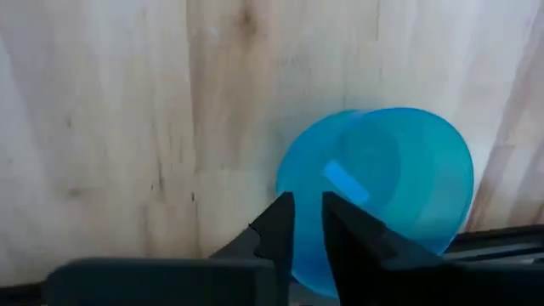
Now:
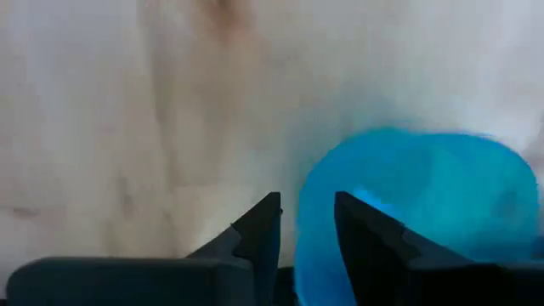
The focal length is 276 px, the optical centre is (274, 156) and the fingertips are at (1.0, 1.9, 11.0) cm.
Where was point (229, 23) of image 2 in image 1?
[250, 34]
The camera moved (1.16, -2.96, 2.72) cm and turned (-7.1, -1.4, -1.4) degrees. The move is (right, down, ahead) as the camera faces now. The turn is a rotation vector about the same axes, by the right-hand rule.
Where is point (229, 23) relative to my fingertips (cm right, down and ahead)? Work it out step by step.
Same point in image 1: (250, 34)
Lens distortion: small
Without the rotation = (250, 34) rotated by (7.1, 1.4, 1.4) degrees = (259, -10)
Disparity in y = -10 - 23 = -33 px
Pixels from centre = -10 - 156 = -166 px
Depth = (focal length * move down - pixels from centre * move ahead) / disparity = (276 * (-2.96) - (-166) * 2.72) / (-33) = (-816.96 - (-451.52)) / (-33) = -365.44 / (-33) = 11.1 cm
Right of the camera = (x - centre x) * depth / focal length = (229 - 274) * 11.1 / 276 = -1.8 cm
Down from the camera = (y - centre y) * depth / focal length = (23 - 156) * 11.1 / 276 = -5.3 cm
Offset = (right, down, depth) - fingertips = (-1.8, -5.3, 11.1) - (1.0, 1.9, 11.0) = (-2.8, -7.2, 0.1) cm
Between the fingers? no
